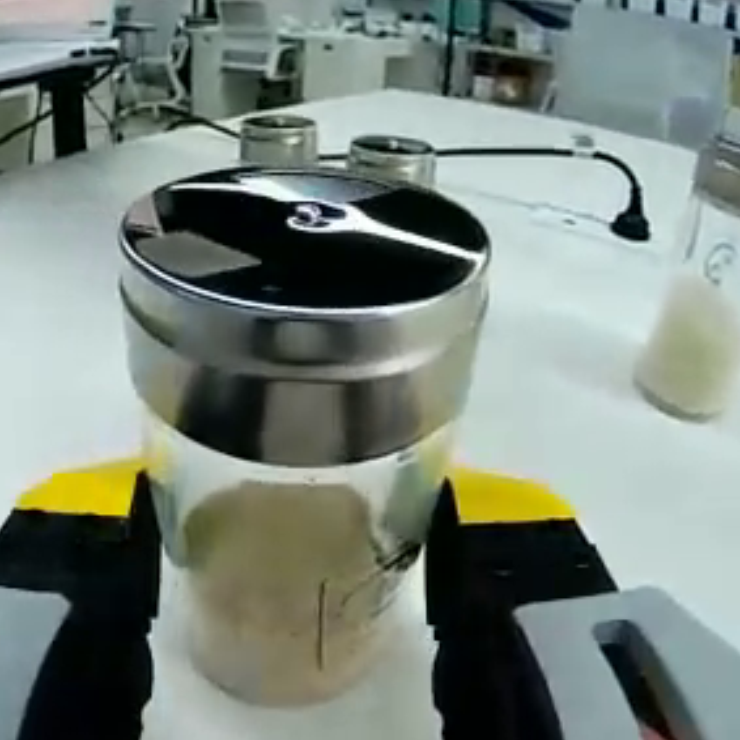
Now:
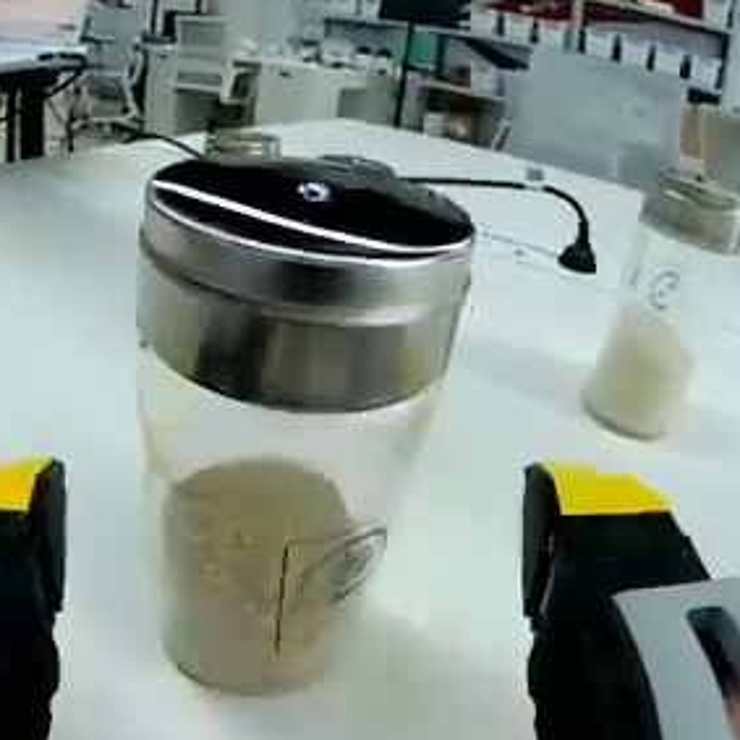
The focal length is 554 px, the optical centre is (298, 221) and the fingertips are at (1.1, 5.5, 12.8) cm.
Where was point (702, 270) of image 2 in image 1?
out of view
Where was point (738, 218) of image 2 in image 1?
out of view
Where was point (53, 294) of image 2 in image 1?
[95, 296]
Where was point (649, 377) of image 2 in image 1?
[704, 357]
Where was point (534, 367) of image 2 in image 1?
[586, 345]
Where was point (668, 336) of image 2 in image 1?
[722, 312]
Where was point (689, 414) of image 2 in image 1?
out of view
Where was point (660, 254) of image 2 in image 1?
[714, 226]
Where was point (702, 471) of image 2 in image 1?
out of view
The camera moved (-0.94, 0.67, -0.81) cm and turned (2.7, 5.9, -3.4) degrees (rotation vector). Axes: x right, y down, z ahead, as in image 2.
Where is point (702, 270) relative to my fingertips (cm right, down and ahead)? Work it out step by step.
Match in image 1: out of view, so can't triangulate
Estimated depth ≈ 19.3 cm
Right of the camera ≈ 17.6 cm
Down from the camera ≈ 2.2 cm
Offset = (right, down, depth) - fingertips = (17.6, 2.2, 19.3) - (1.1, 5.5, 12.8) = (16.5, -3.3, 6.5) cm
Between the fingers? no
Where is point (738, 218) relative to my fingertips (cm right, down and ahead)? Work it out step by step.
Match in image 1: out of view, so can't triangulate
Estimated depth ≈ 18.3 cm
Right of the camera ≈ 19.0 cm
Down from the camera ≈ -0.1 cm
Offset = (right, down, depth) - fingertips = (19.0, -0.1, 18.3) - (1.1, 5.5, 12.8) = (17.9, -5.6, 5.5) cm
Between the fingers? no
